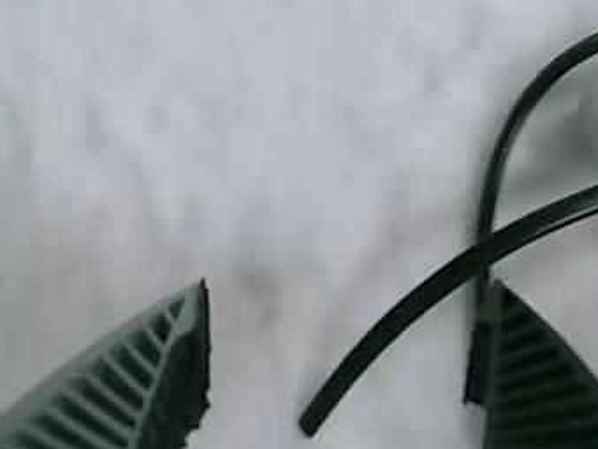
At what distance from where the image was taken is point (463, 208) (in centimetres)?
16.6

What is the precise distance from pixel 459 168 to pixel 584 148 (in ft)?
0.080

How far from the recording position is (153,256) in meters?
0.172

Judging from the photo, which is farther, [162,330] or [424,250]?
[424,250]

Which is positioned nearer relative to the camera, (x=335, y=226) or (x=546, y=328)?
(x=546, y=328)

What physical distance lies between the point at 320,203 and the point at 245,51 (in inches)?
1.46

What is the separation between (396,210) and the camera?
0.550 ft

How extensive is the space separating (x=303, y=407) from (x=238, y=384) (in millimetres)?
14

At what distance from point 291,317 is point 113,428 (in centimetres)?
7.3

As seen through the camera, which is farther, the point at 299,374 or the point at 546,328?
the point at 299,374

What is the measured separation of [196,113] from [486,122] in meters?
0.061

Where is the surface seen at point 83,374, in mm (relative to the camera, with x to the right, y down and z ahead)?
(-28, 20, 106)

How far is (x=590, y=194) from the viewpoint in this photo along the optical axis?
5.59 inches

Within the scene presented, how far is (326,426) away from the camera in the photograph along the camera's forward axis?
0.166m

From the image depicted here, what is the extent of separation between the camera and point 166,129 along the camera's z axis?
17.3 cm

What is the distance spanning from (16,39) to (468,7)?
0.333 feet

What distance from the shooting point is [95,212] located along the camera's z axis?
174 mm

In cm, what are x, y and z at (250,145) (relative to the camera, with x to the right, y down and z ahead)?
(-1.0, -1.7, 17.1)

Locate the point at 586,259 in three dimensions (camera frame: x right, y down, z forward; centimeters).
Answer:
(5.6, 0.7, 16.3)

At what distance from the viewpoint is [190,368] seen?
0.389 ft

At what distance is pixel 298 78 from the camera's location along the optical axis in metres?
0.171
